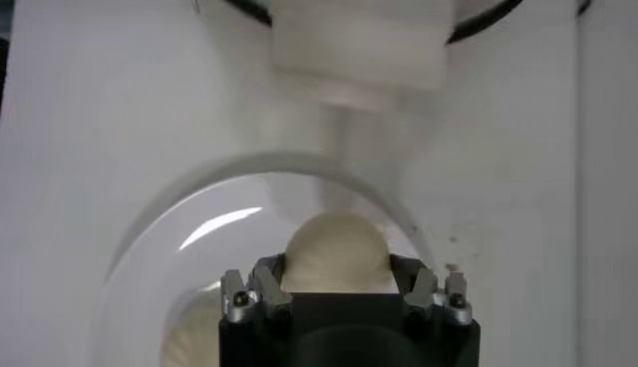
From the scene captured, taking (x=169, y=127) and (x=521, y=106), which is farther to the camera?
(x=521, y=106)

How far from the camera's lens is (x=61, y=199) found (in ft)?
1.072

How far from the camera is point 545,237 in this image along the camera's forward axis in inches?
15.63

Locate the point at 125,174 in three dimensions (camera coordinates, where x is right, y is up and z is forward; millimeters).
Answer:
(-204, 11, 335)

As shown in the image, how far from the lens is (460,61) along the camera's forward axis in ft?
1.289

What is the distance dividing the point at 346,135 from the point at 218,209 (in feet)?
0.523

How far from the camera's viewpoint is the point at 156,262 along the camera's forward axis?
322 millimetres

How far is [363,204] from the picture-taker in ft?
1.158

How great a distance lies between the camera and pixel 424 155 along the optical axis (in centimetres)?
38.1

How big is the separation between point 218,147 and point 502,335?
396 mm

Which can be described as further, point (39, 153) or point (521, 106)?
point (521, 106)

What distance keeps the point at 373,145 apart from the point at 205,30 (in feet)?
0.730

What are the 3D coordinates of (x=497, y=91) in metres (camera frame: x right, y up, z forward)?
(0.215, 0.115, 0.399)

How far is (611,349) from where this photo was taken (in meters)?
0.322

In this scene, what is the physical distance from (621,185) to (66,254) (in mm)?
571

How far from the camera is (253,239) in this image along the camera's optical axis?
0.339 m

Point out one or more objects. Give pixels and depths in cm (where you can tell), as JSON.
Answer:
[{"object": "plate", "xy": [150, 259], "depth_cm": 31.9}, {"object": "baozi", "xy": [336, 251]}]

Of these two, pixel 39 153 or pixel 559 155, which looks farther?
pixel 559 155
